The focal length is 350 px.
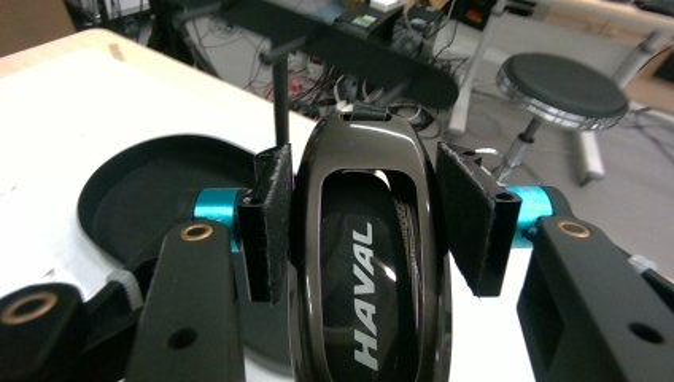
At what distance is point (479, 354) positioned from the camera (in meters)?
0.270

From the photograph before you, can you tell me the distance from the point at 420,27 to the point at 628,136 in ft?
3.937

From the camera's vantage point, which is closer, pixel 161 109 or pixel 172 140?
pixel 172 140

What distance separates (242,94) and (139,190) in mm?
200

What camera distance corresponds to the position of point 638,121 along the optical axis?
71.69 inches

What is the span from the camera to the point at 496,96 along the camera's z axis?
181.6 cm

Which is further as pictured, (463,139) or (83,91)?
(463,139)

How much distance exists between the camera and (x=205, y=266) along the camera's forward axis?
62 millimetres

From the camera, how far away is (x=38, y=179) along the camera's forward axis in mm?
335

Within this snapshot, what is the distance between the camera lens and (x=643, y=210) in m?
1.351

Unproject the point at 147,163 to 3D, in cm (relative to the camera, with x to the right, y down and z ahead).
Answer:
(-19.4, -2.8, 35.3)

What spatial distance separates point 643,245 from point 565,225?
156.7 centimetres

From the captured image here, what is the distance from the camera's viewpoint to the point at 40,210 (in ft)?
1.022

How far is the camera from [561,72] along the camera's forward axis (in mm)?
912

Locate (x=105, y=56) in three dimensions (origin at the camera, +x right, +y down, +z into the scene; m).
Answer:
(-0.334, -0.194, 0.496)

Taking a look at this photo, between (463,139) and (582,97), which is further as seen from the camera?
(463,139)

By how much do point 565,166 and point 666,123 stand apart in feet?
2.932

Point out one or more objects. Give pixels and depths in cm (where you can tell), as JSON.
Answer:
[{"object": "glossy black car key fob", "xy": [366, 263]}, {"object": "tray", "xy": [159, 198], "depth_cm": 33.3}]
